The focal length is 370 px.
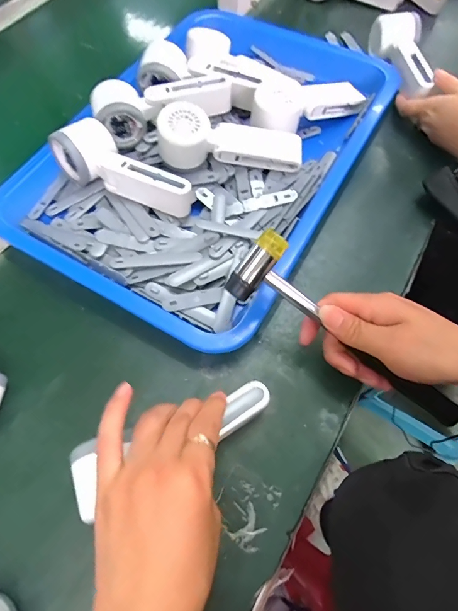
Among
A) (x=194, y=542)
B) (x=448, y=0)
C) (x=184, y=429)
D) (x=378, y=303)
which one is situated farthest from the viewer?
(x=448, y=0)

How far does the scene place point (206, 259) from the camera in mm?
376

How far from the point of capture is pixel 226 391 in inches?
13.52

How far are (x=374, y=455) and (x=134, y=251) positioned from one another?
0.90 metres

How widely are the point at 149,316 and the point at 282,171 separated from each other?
9.61 inches

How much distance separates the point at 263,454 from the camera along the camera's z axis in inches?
12.64

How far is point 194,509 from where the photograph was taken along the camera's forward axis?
21.5 centimetres

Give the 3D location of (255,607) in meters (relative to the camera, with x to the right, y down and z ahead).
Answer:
(0.020, 0.230, 0.278)

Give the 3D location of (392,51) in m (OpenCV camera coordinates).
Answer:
(0.228, -0.353, 0.510)

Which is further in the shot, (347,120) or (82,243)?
(347,120)

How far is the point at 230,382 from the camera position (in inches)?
13.71

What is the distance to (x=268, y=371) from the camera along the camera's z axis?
35.2cm

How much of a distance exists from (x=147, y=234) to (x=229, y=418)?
21.5 centimetres

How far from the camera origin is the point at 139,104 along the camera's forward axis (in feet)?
1.45

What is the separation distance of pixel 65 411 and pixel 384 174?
1.493ft

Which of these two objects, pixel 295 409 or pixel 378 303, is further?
pixel 295 409

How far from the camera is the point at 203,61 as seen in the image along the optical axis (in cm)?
46.5

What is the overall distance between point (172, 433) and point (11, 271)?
0.28 meters

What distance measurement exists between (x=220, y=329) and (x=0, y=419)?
218 mm

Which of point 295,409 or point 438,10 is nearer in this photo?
point 295,409

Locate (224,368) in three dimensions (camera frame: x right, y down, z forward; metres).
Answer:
(-0.004, 0.062, 0.356)

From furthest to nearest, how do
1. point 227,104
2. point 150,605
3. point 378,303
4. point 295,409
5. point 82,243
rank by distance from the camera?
1. point 227,104
2. point 82,243
3. point 295,409
4. point 378,303
5. point 150,605

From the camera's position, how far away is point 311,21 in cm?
67.2
